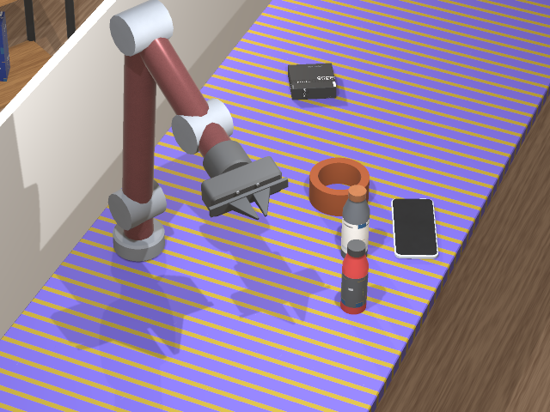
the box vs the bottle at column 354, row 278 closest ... the bottle
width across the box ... 0.09 metres
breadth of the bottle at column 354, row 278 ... 0.04 metres
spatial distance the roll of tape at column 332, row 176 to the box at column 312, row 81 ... 0.28 metres
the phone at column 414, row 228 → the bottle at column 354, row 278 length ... 0.25 metres
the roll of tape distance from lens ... 3.33 metres
